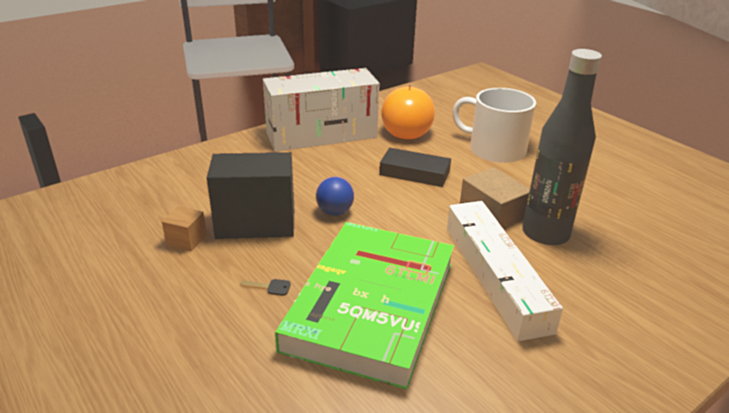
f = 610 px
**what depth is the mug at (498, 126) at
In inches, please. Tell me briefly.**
Relative to the camera, the mug at (498, 126) sits at a depth of 35.1 in.

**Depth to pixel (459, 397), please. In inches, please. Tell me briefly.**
Pixel (459, 397) lies at roughly 22.0 in from the camera.

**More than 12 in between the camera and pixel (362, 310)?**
yep

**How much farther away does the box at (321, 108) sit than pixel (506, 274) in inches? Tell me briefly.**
Behind pixel (506, 274), at a greater camera distance, sits the box at (321, 108), by 10.8 in.

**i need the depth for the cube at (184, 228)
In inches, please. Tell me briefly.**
The cube at (184, 228) is at a depth of 28.0 in.

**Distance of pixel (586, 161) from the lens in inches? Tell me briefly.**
Measured from the camera, pixel (586, 161) is 27.4 in away.

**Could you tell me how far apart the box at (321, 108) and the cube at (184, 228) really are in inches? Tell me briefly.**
Going straight from the box at (321, 108) to the cube at (184, 228) covers 12.1 in.

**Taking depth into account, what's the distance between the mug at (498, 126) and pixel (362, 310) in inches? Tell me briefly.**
The vector from the mug at (498, 126) to pixel (362, 310) has a length of 16.1 in.

